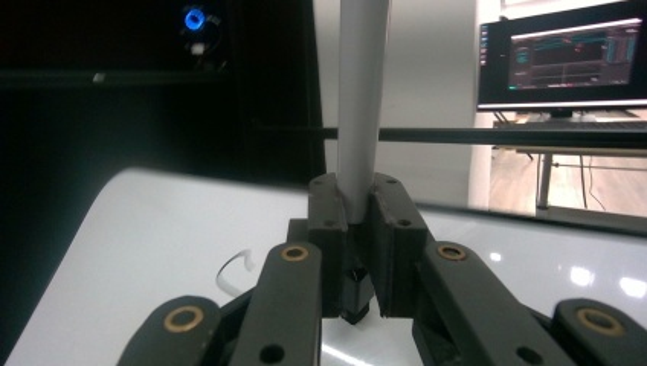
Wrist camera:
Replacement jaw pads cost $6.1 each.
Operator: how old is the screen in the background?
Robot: Can't tell the screen's age from a photo.
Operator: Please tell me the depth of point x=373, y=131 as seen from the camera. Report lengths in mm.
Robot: 89
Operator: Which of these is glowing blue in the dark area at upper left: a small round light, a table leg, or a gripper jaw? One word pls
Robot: Light
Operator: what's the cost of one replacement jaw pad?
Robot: One replacement jaw pad costs $6.1.
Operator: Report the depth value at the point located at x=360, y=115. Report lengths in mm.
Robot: 86
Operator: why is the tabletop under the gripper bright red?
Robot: It isn't red, the tabletop is white.
